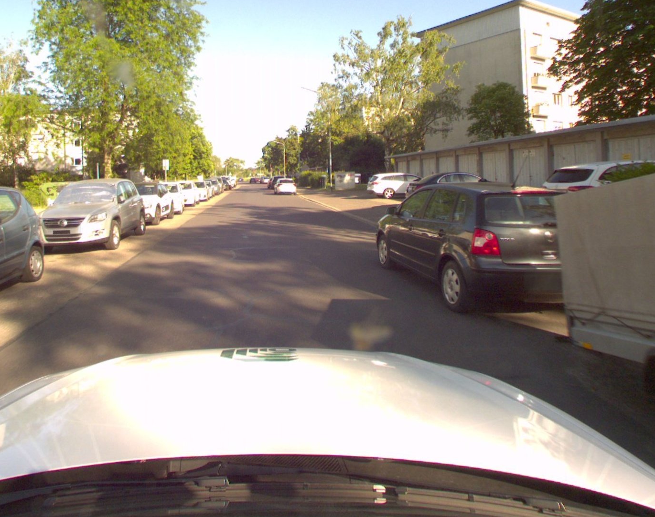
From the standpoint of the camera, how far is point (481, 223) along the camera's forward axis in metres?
5.31

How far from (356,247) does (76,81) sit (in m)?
36.5

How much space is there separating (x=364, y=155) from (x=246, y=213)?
42.3m

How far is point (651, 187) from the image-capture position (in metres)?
3.07

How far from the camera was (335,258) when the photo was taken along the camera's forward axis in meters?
8.78

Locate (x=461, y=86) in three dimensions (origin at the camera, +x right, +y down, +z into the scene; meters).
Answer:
(13.08, -16.96, 46.68)

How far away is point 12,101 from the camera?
110ft

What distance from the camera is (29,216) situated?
6.84 m

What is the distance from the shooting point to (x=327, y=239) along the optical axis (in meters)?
11.3

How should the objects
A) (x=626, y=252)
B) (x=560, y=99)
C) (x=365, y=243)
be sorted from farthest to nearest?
1. (x=560, y=99)
2. (x=365, y=243)
3. (x=626, y=252)

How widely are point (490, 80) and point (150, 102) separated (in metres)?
31.8

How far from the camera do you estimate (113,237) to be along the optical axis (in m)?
9.85

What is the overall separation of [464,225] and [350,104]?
37.9 m

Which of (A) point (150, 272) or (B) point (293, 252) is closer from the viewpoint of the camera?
(A) point (150, 272)

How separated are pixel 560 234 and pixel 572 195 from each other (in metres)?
0.33

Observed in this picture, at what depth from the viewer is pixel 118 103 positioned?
1414 inches

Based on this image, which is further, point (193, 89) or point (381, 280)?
point (193, 89)

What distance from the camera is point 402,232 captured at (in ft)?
23.0

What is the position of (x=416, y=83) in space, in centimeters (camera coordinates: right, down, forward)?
(838, -1654, 4429)

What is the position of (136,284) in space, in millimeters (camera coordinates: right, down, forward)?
(-2834, 391, 6623)

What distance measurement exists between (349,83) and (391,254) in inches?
1391

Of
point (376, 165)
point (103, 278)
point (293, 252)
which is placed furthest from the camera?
point (376, 165)

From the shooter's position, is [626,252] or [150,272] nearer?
[626,252]
